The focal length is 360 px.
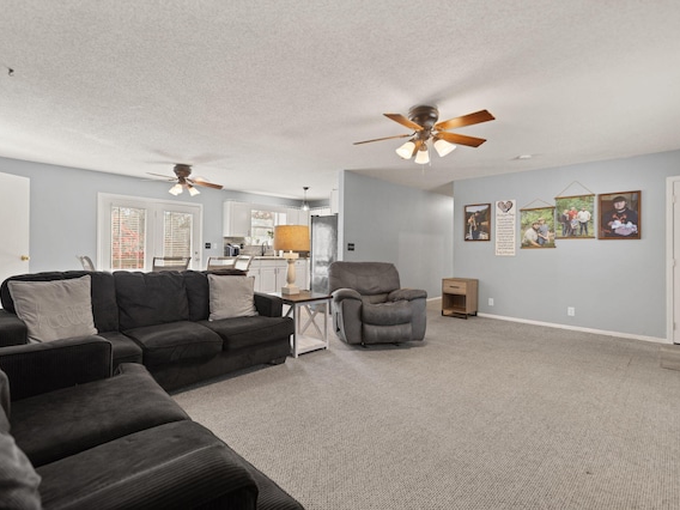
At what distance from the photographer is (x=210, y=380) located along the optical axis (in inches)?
116

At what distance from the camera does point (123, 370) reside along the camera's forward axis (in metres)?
1.88

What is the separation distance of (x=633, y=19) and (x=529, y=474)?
97.9 inches

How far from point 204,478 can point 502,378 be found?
2.91 metres

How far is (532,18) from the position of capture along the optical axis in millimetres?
1982

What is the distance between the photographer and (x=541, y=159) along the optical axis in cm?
500

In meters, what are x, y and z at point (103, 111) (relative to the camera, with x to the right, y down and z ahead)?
(-2.28, -1.38, 3.38)

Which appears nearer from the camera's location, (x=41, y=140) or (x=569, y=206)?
(x=41, y=140)

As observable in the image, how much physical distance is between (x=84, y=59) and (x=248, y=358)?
2.56m

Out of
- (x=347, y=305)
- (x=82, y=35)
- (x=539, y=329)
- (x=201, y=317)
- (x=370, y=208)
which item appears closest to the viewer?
(x=82, y=35)

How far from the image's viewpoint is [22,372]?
5.09 feet

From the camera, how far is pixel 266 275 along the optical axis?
311 inches

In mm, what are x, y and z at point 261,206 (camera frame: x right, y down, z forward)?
(-1850, -1138, 8309)

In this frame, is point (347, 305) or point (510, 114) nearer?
point (510, 114)

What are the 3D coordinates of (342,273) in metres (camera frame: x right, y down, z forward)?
(0.03, 0.23, 4.49)

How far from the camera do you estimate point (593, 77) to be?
265cm

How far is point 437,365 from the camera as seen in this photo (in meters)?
3.44

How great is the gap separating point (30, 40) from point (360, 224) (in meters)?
4.52

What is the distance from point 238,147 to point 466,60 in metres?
3.08

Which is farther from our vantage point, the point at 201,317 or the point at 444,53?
the point at 201,317

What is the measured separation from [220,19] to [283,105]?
1207 mm

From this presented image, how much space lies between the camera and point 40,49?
2302 mm

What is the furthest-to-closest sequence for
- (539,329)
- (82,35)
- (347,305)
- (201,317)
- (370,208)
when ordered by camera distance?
(370,208)
(539,329)
(347,305)
(201,317)
(82,35)
